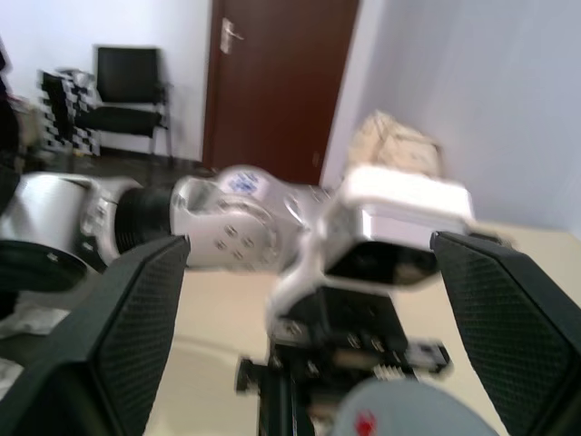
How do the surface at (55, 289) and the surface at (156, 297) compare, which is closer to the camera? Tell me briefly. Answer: The surface at (156, 297) is the nearer one.
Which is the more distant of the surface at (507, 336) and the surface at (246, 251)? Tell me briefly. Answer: The surface at (246, 251) is further.
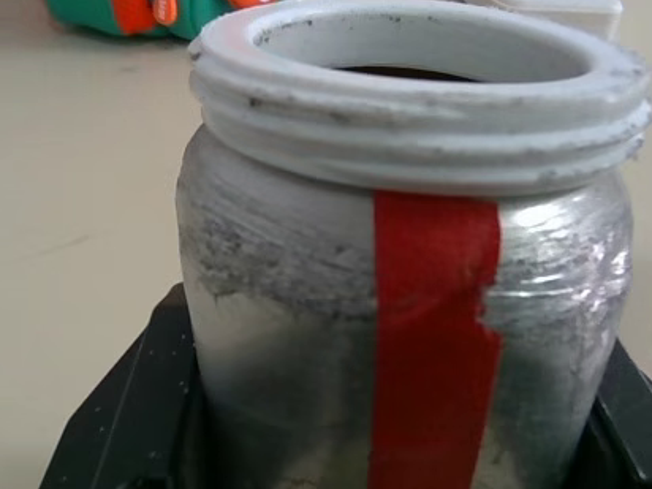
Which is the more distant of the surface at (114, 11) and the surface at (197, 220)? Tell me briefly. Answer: The surface at (114, 11) is further.
